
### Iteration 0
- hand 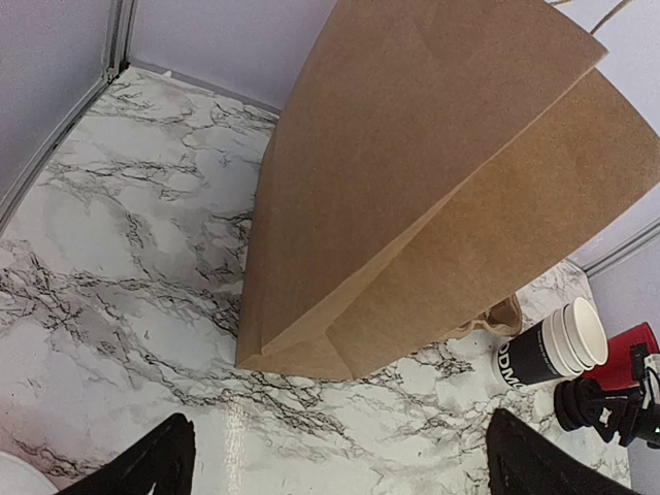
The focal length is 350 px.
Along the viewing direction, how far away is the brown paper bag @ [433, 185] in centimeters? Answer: 12.1cm.
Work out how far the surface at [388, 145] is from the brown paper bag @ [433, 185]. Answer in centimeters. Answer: 4.1cm.
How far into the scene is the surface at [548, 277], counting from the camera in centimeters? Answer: 64.1cm.
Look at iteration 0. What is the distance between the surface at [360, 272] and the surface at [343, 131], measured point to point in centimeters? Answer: 8.7cm.

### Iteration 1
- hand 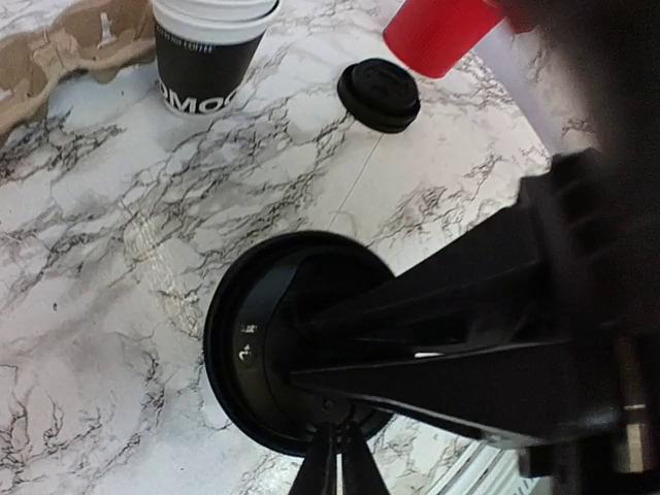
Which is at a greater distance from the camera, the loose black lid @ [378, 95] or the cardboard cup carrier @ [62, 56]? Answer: The loose black lid.
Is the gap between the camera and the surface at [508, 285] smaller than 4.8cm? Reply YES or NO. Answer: NO.
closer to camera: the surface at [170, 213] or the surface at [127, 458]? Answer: The surface at [127, 458].

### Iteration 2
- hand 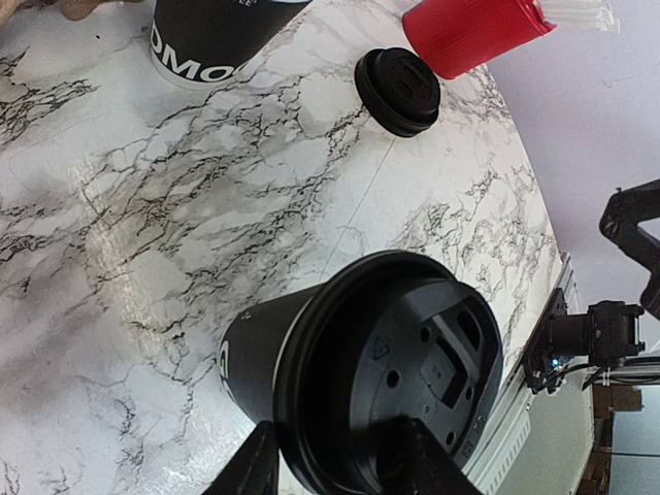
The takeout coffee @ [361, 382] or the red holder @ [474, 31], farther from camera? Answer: The red holder.
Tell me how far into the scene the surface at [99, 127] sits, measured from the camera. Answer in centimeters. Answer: 15.1cm.
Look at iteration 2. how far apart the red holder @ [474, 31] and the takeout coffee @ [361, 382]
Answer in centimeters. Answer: 37.2cm.
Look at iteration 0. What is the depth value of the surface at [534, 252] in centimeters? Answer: 14.8cm.
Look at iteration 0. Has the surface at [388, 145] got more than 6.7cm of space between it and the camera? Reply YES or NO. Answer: YES.
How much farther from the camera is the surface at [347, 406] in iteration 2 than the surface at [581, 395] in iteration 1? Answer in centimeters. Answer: 2.3cm.
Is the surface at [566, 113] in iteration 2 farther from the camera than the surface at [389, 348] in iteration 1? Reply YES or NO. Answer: YES.
